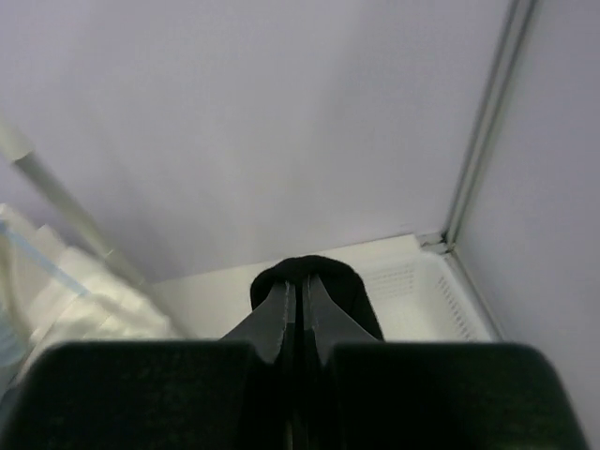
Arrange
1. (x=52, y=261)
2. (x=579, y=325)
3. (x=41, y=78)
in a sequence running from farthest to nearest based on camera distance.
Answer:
1. (x=579, y=325)
2. (x=41, y=78)
3. (x=52, y=261)

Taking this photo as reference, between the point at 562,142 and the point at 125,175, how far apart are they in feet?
2.08

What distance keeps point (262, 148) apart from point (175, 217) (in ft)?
0.71

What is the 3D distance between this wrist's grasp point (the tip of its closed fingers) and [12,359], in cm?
35.3

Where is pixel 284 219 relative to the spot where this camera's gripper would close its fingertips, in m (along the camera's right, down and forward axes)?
(-0.036, -0.038, 0.579)

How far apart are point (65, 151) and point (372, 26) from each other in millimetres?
472

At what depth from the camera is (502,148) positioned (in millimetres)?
594

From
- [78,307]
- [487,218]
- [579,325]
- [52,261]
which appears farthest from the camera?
[487,218]

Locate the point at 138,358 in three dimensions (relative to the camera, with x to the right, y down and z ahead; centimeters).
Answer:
(-1.5, 1.2, 3.3)

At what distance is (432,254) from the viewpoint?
65.5 centimetres

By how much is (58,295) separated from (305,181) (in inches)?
16.29

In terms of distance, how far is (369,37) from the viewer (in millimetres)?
489

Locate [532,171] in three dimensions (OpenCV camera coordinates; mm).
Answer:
(335, -85, 532)

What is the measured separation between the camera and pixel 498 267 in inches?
26.59

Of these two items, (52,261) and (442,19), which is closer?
(52,261)

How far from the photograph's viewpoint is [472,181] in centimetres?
69.5

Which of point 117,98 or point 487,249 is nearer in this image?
point 117,98

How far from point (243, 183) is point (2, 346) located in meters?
0.40

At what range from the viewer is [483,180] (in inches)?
26.38

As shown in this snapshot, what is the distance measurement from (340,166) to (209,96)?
0.825 ft

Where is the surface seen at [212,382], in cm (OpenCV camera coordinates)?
(-0.8, 1.3, 3.2)

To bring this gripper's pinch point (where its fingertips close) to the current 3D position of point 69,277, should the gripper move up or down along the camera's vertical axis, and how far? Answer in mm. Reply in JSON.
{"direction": "down", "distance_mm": 34}

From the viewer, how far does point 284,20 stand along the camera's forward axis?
0.46m

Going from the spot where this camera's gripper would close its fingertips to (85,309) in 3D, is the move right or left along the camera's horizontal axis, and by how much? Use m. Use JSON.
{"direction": "left", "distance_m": 0.193}

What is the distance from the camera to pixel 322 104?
1.815 ft

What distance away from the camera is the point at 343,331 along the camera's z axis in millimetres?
85

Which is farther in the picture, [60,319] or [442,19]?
[442,19]
